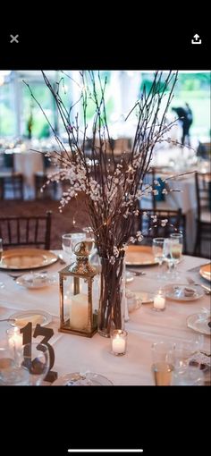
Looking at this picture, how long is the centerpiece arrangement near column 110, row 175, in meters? 0.84 m
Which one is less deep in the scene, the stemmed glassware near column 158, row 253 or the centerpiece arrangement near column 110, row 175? the centerpiece arrangement
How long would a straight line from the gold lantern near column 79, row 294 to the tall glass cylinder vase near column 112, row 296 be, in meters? 0.14 m
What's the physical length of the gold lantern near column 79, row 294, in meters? 0.32 m
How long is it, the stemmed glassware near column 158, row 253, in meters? 0.17 m
